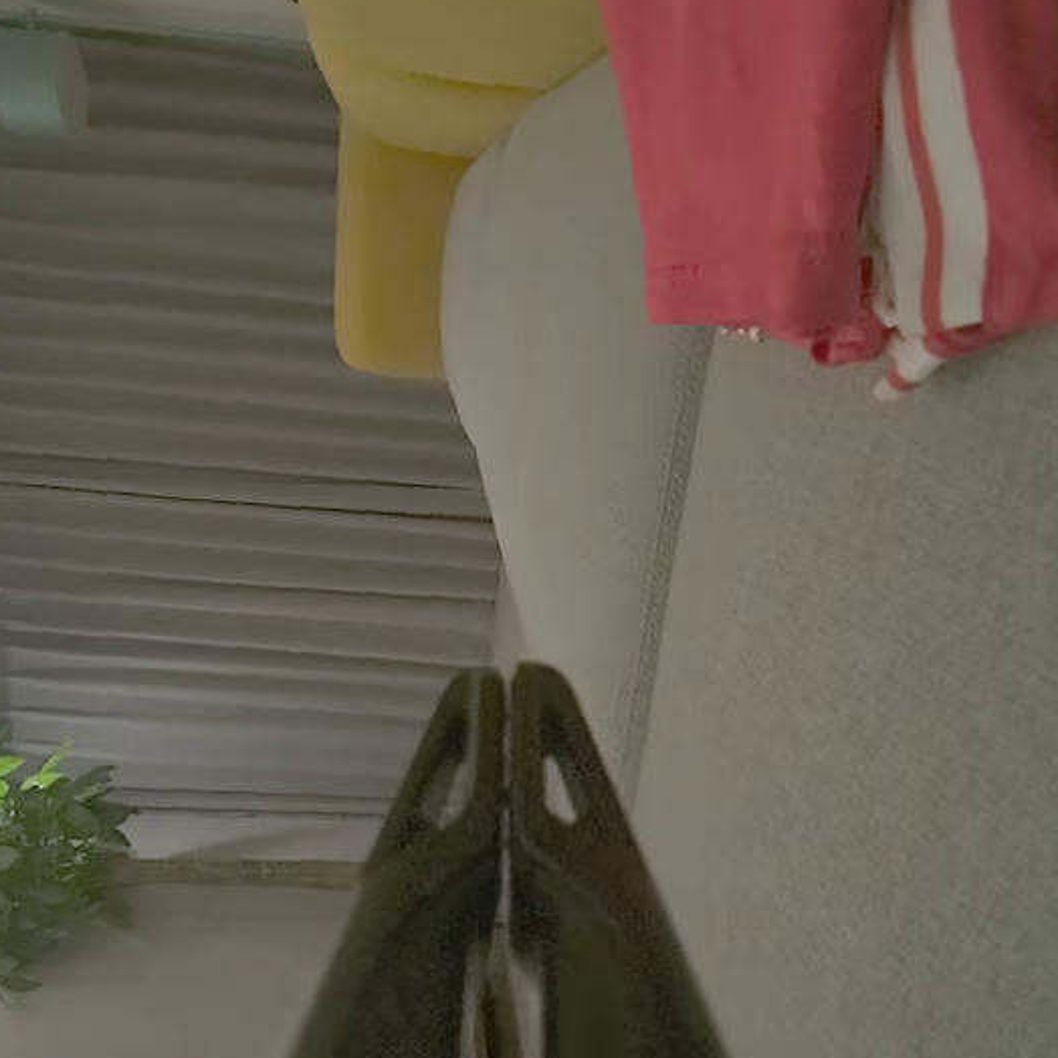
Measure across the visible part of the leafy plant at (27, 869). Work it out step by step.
Actual span ~ 72.9 cm
Edge pixels: (23, 995), (31, 773)
Span in the image = sqrt((31 - 23)**2 + (995 - 773)**2) = 222 px
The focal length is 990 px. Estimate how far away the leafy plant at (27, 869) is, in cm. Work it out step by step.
Depth = focal length * actual span / span in the image = 990 * 72.9 / 222 = 325.1 cm
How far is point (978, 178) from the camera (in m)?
0.16
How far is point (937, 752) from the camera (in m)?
0.20
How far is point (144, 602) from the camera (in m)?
3.89
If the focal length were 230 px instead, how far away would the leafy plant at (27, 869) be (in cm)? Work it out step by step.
Depth = focal length * actual span / span in the image = 230 * 72.9 / 222 = 75.5 cm
